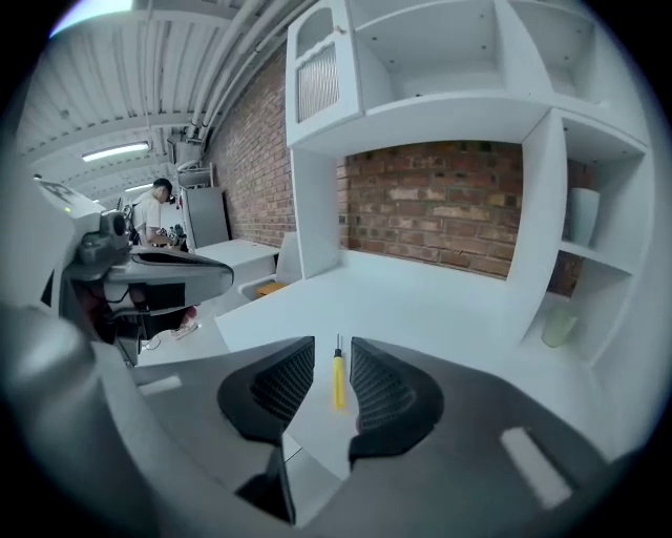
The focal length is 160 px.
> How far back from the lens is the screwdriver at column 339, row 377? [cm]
In camera coordinates, the screwdriver at column 339, row 377 has a depth of 25.3 cm.
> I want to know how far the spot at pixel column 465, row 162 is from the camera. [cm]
From the viewpoint of this photo, the spot at pixel column 465, row 162 is 40.2 cm away.
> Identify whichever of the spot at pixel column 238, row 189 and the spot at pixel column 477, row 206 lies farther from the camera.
Depth comparison of the spot at pixel column 238, row 189 and the spot at pixel column 477, row 206: the farther is the spot at pixel column 238, row 189.
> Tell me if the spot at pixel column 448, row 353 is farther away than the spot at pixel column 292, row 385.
Yes
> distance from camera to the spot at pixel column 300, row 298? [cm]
From the viewpoint of this photo, the spot at pixel column 300, row 298 is 53.0 cm away.
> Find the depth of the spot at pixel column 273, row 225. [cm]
The camera is separated from the spot at pixel column 273, row 225 by 132.3 cm.
